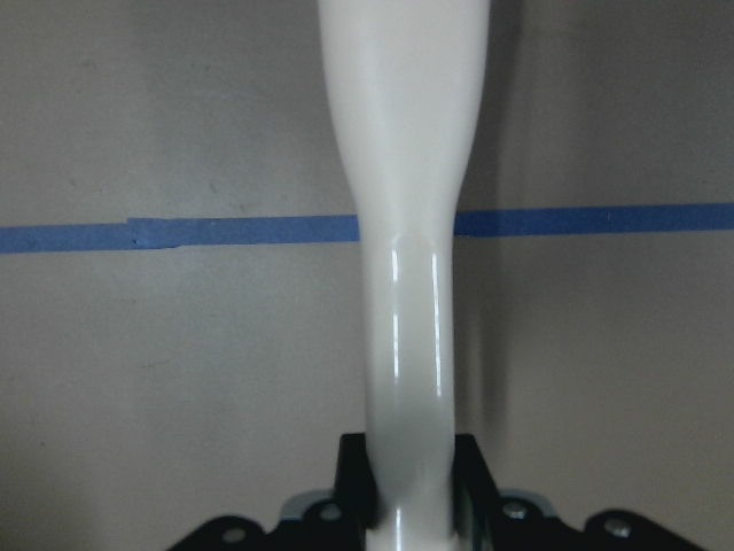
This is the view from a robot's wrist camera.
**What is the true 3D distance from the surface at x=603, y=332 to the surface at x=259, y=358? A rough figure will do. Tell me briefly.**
Close to 5 in.

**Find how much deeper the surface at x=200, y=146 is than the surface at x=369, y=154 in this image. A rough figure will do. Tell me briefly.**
By about 2 in.

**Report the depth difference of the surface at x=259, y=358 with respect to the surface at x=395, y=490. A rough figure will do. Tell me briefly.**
Estimated 3 in.

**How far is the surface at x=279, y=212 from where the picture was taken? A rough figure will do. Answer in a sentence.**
It's 8 in away.

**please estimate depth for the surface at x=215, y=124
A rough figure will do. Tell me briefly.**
7 in or so.

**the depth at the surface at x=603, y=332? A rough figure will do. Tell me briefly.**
Maybe 8 in.

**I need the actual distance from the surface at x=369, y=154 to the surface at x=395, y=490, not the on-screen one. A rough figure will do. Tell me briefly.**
approx 3 in

